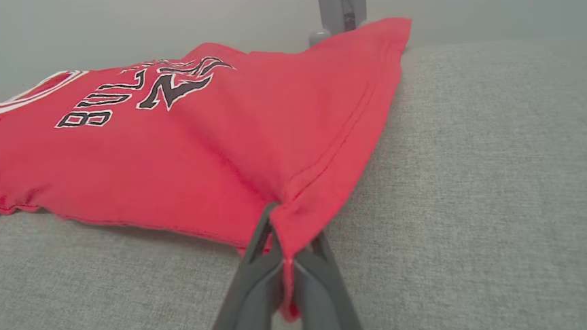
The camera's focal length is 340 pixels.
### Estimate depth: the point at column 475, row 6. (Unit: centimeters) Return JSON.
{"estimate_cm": 47.5}

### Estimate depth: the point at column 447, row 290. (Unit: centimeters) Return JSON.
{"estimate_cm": 14.1}

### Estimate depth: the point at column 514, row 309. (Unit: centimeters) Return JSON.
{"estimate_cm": 13.1}

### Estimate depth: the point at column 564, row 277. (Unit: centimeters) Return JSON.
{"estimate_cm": 13.6}

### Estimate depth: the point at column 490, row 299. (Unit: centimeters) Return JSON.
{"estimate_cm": 13.5}

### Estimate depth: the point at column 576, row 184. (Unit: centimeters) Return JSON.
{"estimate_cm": 16.5}

